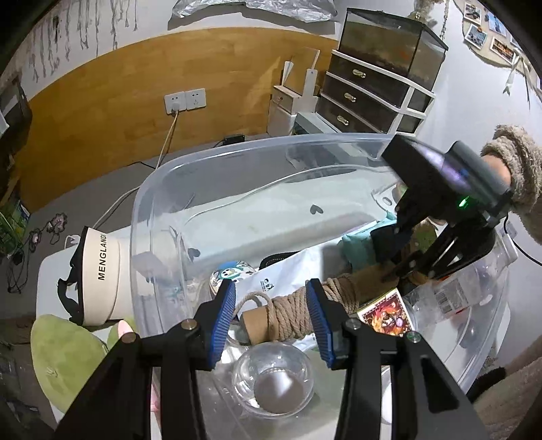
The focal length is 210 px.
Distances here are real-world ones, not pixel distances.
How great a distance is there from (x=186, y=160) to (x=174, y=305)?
111 mm

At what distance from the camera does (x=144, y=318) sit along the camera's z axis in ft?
0.271

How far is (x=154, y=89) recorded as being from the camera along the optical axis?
1.846 ft

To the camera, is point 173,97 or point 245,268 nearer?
point 245,268

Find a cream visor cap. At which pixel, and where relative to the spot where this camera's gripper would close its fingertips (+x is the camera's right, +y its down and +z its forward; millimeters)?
(102, 271), offset (-219, 17, 74)

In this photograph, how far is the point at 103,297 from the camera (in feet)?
0.660

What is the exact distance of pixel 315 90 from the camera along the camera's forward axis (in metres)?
0.648

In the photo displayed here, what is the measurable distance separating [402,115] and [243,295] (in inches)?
23.52

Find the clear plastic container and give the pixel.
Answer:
(163,190)

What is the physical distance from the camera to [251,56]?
606mm

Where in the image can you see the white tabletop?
(51, 267)

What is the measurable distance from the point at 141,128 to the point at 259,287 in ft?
2.724

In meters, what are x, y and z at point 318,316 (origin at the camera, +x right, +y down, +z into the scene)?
(0.024, 0.042, 0.094)

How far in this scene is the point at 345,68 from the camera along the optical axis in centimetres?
47.2

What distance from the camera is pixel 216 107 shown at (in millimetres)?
743

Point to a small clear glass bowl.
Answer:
[273,379]

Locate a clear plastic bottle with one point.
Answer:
(451, 294)

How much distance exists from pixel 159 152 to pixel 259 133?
0.483m

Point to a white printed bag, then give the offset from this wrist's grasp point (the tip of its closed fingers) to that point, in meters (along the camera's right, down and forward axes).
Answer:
(288, 271), offset (0.024, 0.013, 0.118)

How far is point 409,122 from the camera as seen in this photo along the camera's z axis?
47.6 centimetres

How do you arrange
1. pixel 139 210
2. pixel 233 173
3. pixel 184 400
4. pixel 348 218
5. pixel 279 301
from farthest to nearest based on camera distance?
pixel 348 218
pixel 279 301
pixel 233 173
pixel 139 210
pixel 184 400

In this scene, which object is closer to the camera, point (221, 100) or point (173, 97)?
point (173, 97)

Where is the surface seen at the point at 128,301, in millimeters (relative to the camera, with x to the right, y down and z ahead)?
(-197, 97, 230)
